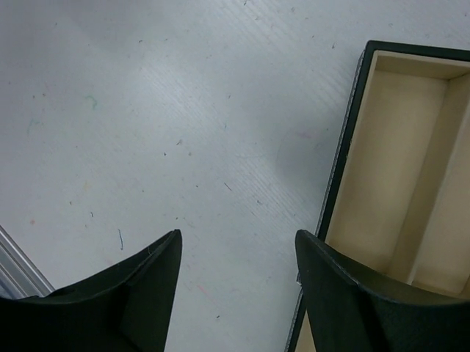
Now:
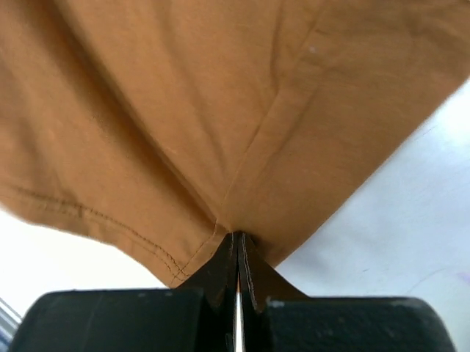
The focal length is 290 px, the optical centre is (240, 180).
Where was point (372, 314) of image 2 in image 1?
on the gripper
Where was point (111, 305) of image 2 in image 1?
on the gripper
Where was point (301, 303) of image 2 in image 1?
on the gripper
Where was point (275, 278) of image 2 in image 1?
on the gripper
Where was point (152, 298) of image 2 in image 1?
on the gripper
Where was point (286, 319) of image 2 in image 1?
on the gripper
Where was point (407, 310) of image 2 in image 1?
on the gripper
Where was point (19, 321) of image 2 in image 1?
on the gripper
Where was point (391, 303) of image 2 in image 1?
on the gripper
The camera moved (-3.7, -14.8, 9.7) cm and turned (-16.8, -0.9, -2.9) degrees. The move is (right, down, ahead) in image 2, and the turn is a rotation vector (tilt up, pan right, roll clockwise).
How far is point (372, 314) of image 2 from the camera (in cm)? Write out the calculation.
Same point in image 1: it moves with the camera, so can't triangulate
Depth by eye ≈ 3.1 cm
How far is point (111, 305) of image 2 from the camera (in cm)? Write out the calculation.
Same point in image 1: it moves with the camera, so can't triangulate
Depth by eye ≈ 3.1 cm
